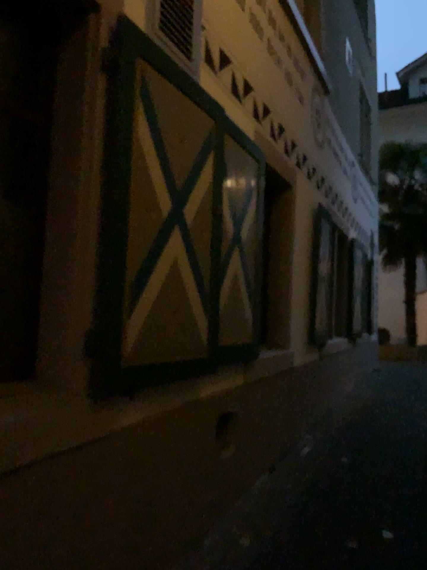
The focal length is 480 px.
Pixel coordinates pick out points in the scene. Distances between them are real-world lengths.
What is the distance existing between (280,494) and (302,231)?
8.05 feet

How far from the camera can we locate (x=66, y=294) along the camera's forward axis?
72.2 inches

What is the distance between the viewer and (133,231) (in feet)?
6.66

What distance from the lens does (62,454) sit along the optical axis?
5.52 feet

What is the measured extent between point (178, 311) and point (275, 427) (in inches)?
84.4

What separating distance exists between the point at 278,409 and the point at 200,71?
274 cm

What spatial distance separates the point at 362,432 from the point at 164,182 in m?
3.78

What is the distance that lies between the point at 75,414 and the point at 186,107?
1529 millimetres

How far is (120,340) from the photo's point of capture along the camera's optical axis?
75.5 inches

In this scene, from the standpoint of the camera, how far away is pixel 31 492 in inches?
61.1

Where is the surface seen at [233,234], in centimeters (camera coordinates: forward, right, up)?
(300, 13, 28)

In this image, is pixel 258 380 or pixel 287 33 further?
pixel 287 33

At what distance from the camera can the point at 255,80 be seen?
3.57 m

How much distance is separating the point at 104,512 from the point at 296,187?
344 cm

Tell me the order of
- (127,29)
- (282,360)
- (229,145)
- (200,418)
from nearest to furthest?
1. (127,29)
2. (200,418)
3. (229,145)
4. (282,360)

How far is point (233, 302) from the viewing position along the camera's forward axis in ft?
9.84

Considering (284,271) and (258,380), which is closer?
(258,380)

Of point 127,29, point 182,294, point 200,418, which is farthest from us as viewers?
point 200,418

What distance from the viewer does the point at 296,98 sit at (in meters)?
4.75

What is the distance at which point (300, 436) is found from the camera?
15.0 ft

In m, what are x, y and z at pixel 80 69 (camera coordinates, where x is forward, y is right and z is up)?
(1.89, -0.52, 0.83)

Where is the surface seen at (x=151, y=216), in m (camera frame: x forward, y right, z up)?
(2.12, -0.27, 0.28)

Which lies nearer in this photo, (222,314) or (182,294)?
(182,294)
